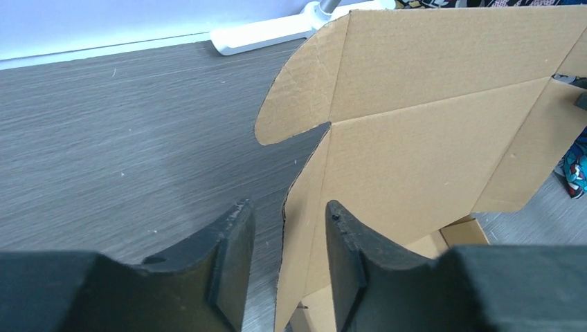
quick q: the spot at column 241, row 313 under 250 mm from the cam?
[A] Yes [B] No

A

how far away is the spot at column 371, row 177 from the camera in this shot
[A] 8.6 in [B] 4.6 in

A

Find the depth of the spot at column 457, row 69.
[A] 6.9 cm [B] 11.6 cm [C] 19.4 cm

C

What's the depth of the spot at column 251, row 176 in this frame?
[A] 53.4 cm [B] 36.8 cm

B

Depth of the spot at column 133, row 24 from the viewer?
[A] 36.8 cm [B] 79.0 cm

A

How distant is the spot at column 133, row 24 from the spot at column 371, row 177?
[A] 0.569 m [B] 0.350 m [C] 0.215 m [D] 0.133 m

B

